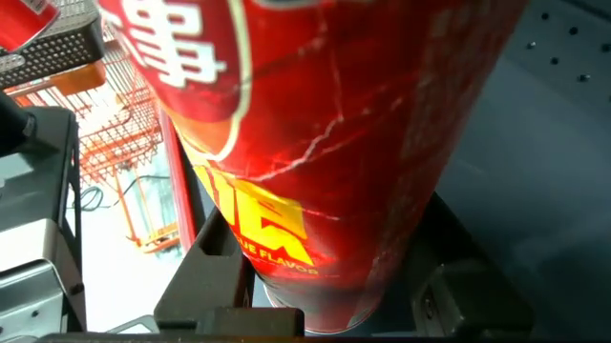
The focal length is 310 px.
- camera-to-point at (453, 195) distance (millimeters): 216
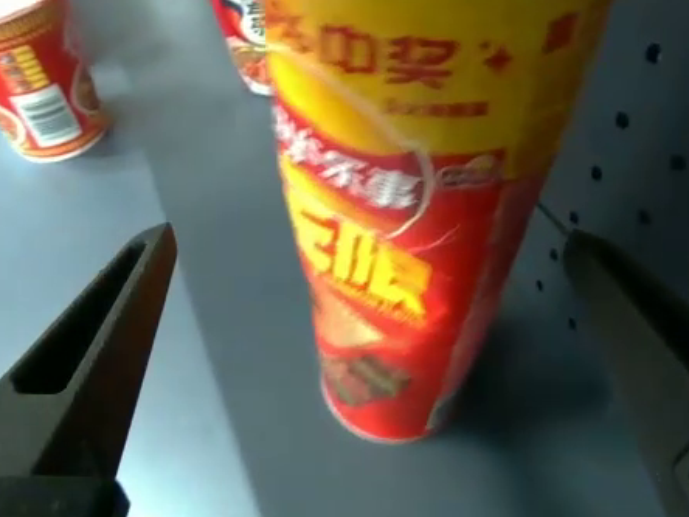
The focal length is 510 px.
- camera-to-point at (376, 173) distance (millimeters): 101
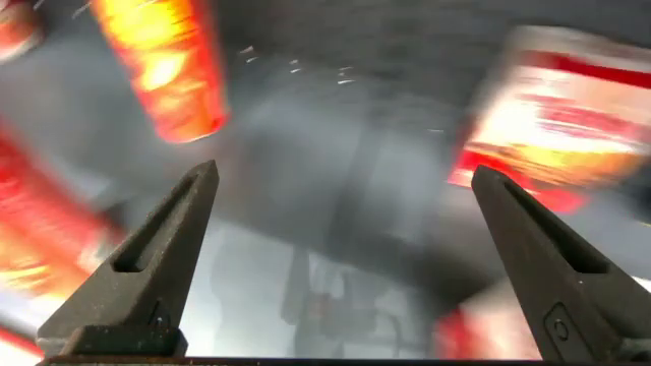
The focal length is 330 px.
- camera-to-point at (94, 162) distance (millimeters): 328
